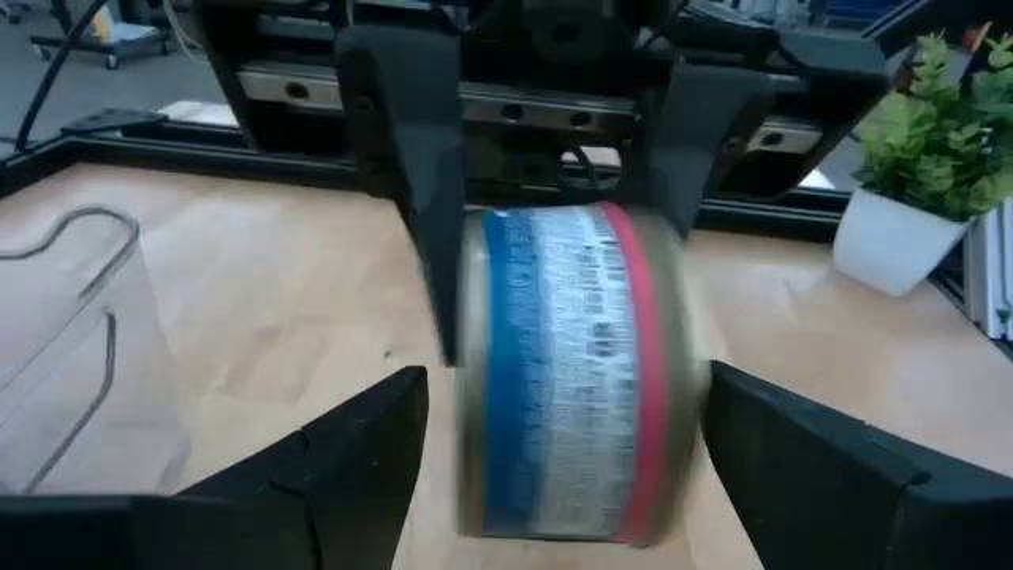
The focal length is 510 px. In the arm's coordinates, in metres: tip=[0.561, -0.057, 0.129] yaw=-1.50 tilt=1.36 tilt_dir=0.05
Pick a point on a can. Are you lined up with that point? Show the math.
Can: at (581, 371)
Going straight down, the gripper lands at: (558, 379)
Gap right in the picture ≈ 0.001 m
Gap up in the picture ≈ -0.014 m
Picture right, in the arm's axes = (cos(yaw), sin(yaw)) = (cos(-1.50), sin(-1.50)) = (0.071, -0.997)
Picture up, in the arm's axes = (-sin(yaw), cos(yaw)) = (0.997, 0.071)
Move = gap right · picture right + gap up · picture up = 0.001 · (0.071, -0.997) + (-0.014) · (0.997, 0.071) = (-0.014, -0.002) m
New position = tip + move = (0.561, -0.057) + (-0.014, -0.002) = (0.547, -0.059) m
Length of the move = √((-0.014)² + (-0.002)²) = 0.014 m
Lined up (within 0.02 m)? 0.014 < 0.02, so yes
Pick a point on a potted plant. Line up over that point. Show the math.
Potted plant: at (934, 174)
Going straight down, the gripper lands at: (558, 379)
Gap right in the picture ≈ 0.257 m
Gap up in the picture ≈ 0.223 m
Picture right, in the arm's axes = (cos(yaw), sin(yaw)) = (cos(-1.50), sin(-1.50)) = (0.071, -0.997)
Picture up, in the arm's axes = (-sin(yaw), cos(yaw)) = (0.997, 0.071)
Move = gap right · picture right + gap up · picture up = 0.257 · (0.071, -0.997) + 0.223 · (0.997, 0.071) = (0.241, -0.240) m
New position = tip + move = (0.561, -0.057) + (0.241, -0.240) = (0.802, -0.297) m
Length of the move = √(0.241² + (-0.240)²) = 0.340 m
Lined up before moving (within 0.02 m)? 0.340 ≥ 0.02, so no
